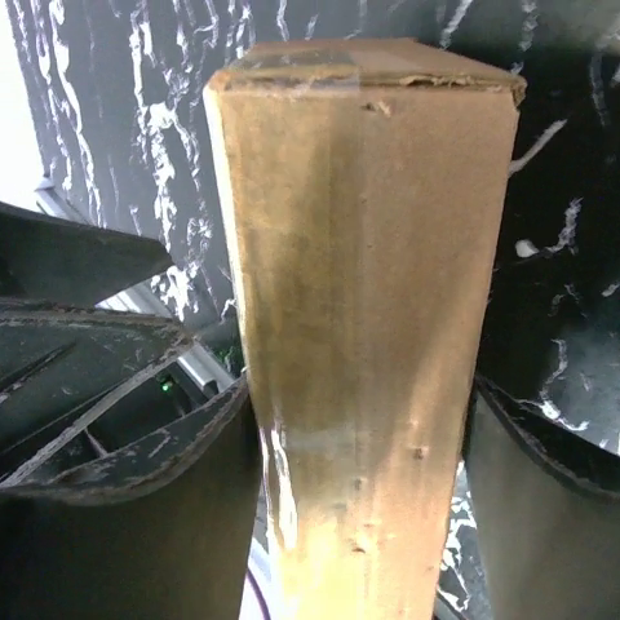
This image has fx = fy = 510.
### Q: how far are the fingertips from the carton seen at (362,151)? Measure in inches.
3.1 inches

